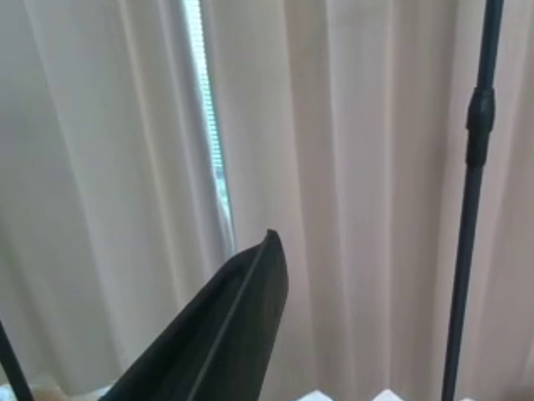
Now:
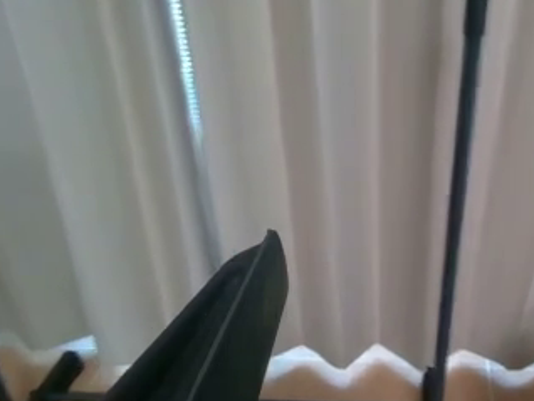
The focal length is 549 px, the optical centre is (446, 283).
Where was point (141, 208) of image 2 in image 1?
[172, 273]
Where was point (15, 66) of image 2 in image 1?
[64, 157]
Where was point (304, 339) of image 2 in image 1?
[319, 384]
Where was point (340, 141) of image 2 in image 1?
[354, 223]
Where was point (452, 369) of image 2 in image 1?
out of view
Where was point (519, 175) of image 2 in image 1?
[520, 250]
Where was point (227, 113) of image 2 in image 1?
[252, 199]
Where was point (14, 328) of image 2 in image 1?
[53, 374]
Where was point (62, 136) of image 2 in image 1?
[104, 217]
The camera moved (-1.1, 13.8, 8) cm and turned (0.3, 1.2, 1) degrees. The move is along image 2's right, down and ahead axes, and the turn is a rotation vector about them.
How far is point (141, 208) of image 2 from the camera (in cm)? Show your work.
In image 1: (172, 273)
Lens distortion: small
Without the rotation = (172, 273) rotated by (-0.3, -1.2, -1) degrees = (157, 281)
Parallax in y = 281 − 208 = 73 px
Pixels from centre = 281 − 283 = -2 px
Depth = (focal length × move down − pixels from centre × move ahead) ÷ parallax = (549 × 13.8 − (-2) × 8) ÷ 73 = (7576.2 − (-16)) ÷ 73 = 7592.2 ÷ 73 = 104.0 cm
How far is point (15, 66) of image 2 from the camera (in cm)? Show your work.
In image 1: (64, 157)
Lens distortion: too large to triangulate
Depth ≈ 83.5 cm
